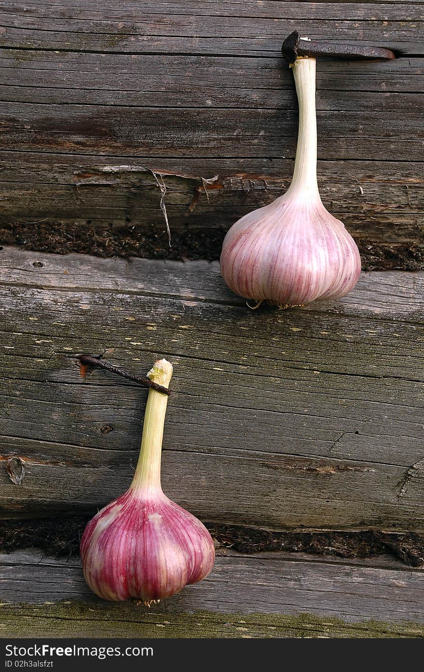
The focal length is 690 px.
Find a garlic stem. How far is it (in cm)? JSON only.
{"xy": [306, 131], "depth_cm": 29.8}
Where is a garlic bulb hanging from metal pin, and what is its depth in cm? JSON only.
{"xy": [292, 230], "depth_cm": 28.6}
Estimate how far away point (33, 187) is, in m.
0.320
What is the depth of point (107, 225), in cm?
32.5
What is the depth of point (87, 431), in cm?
32.1
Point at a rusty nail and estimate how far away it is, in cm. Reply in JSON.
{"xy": [329, 49], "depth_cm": 29.5}
